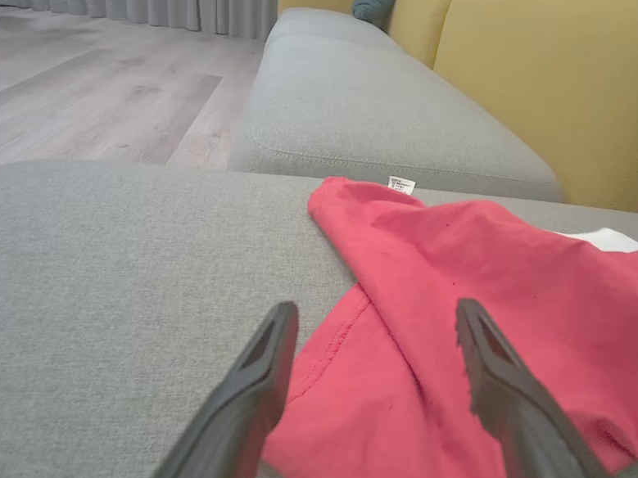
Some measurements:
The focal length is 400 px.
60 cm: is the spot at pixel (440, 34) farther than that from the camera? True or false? True.
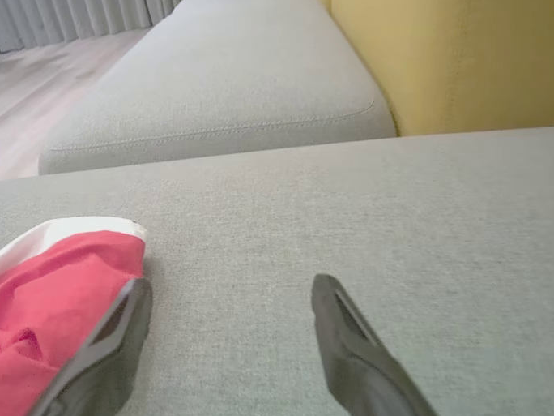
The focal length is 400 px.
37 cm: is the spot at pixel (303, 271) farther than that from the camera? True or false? False.
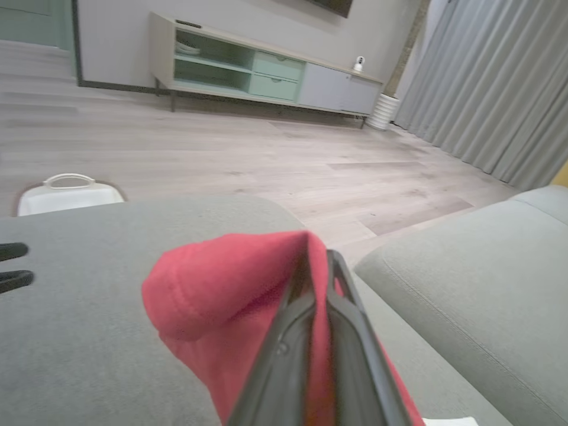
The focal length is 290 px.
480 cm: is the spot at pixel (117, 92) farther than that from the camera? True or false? False.
